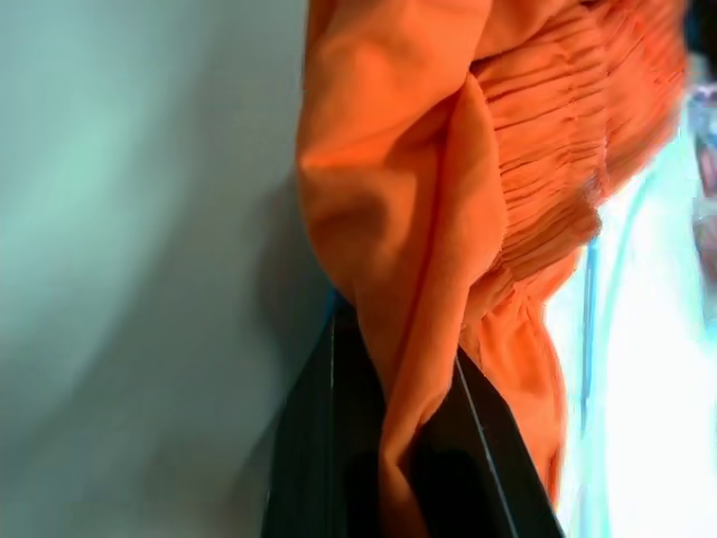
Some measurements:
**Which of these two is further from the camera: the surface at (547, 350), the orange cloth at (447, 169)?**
the surface at (547, 350)

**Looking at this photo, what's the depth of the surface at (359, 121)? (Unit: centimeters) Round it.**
7 centimeters

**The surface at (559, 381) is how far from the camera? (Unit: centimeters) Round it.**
14 centimeters

